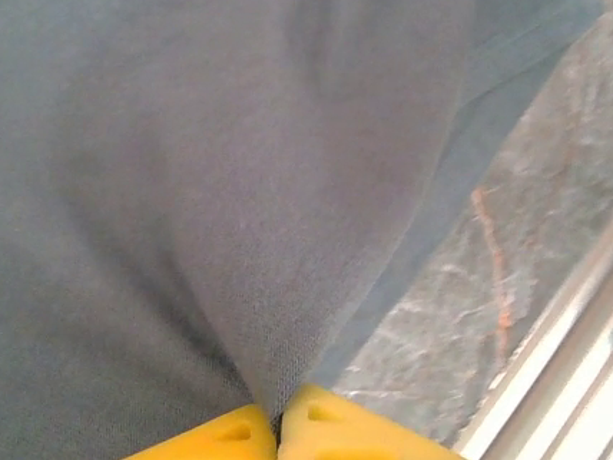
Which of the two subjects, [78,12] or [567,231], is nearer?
[78,12]

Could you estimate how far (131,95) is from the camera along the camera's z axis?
19.7 cm

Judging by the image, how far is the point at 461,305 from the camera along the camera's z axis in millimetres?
258

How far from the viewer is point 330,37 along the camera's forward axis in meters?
0.222

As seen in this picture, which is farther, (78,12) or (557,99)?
(557,99)

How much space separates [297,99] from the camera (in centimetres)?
21.4

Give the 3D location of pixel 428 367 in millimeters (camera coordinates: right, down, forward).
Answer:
(53, 60, 252)

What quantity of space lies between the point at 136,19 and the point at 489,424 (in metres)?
0.231

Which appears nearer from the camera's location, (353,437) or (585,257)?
(353,437)

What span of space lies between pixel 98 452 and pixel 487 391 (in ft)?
0.561

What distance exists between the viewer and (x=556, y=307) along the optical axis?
0.279 metres

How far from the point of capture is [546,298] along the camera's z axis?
27.6 cm

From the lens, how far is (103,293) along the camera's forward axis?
7.55 inches

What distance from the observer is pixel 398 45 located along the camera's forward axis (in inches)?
9.24

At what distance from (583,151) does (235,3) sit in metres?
0.183

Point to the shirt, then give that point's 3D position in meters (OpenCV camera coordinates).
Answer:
(106, 123), at (-0.071, -0.038, 0.195)

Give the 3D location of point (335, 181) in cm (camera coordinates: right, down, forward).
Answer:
(1.1, -1.9, 21.8)

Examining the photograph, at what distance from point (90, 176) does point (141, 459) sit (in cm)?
14.3
